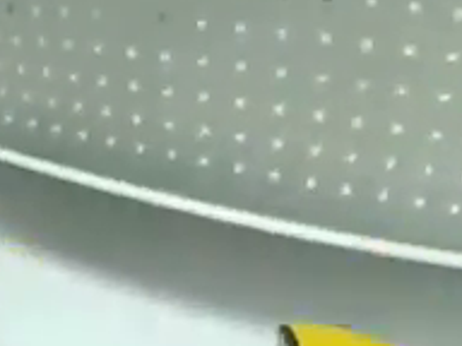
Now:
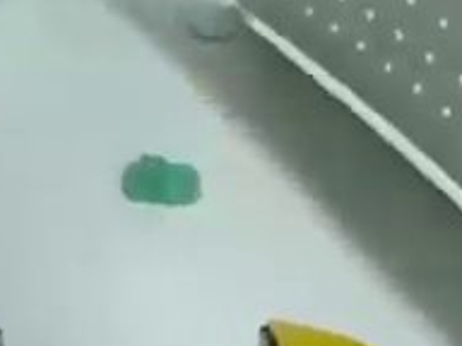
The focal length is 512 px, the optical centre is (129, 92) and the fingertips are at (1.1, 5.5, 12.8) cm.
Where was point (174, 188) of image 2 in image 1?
out of view
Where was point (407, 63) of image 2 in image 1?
[117, 131]
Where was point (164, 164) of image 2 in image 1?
out of view
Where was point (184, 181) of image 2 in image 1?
out of view
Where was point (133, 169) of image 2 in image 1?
out of view
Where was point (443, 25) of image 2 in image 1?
[135, 88]
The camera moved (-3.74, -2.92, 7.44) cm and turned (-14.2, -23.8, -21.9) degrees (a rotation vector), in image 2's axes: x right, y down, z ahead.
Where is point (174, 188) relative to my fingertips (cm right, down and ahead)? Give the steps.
Same point in image 1: out of view, so can't triangulate
Depth by eye ~ 28.6 cm
Right of the camera ~ 2.6 cm
Down from the camera ~ 5.5 cm
From the fingertips = (right, down, depth) - fingertips = (2.6, 5.5, 28.6) - (1.1, 5.5, 12.8) = (1.5, 0.0, 15.8) cm
Between the fingers? no
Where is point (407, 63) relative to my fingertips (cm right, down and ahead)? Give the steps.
Same point in image 1: (117, 131)
Lens distortion: too large to triangulate
Depth by eye ~ 29.6 cm
Right of the camera ~ 18.0 cm
Down from the camera ~ -1.9 cm
From the fingertips = (right, down, depth) - fingertips = (18.0, -1.9, 29.6) - (1.1, 5.5, 12.8) = (16.9, -7.4, 16.8) cm
Between the fingers? no
